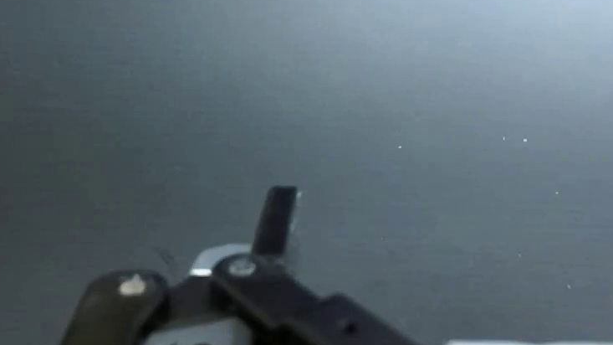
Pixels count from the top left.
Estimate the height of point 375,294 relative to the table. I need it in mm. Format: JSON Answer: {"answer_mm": 0}
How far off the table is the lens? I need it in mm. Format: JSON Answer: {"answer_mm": 603}
